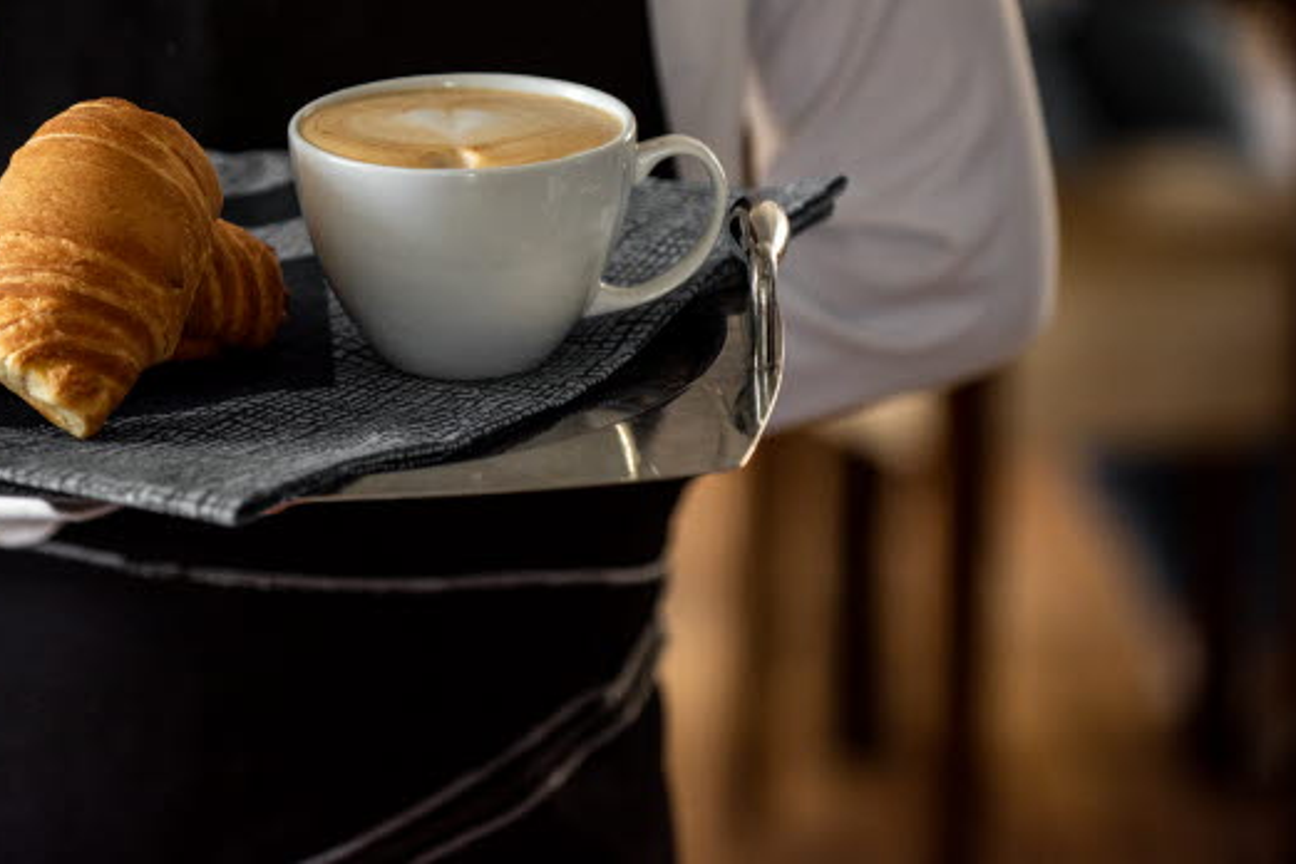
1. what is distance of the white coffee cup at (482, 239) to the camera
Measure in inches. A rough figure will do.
approx. 35 inches
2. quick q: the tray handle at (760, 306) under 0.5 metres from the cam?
no
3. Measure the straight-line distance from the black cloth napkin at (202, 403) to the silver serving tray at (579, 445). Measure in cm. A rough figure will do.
approx. 12 centimetres
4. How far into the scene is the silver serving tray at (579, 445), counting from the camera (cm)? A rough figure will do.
approx. 86 centimetres
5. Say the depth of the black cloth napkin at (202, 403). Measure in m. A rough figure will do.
approx. 0.89 metres
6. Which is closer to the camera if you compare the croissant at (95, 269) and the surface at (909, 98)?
the croissant at (95, 269)
